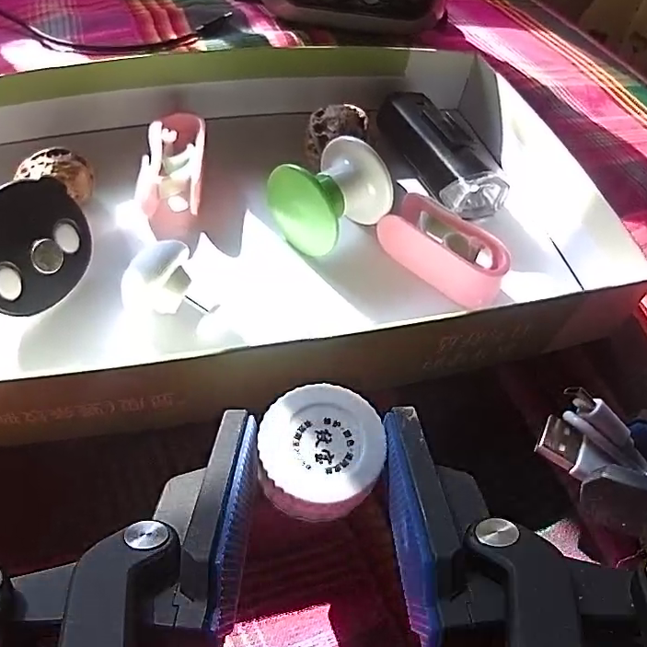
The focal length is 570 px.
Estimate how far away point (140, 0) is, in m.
0.334
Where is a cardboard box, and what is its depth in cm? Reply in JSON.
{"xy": [171, 392], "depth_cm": 13.5}
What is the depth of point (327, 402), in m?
0.116
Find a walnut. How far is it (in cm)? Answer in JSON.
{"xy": [56, 171], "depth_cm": 17.7}
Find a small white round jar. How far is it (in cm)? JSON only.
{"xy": [320, 461], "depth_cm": 10.8}
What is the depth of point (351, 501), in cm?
10.5
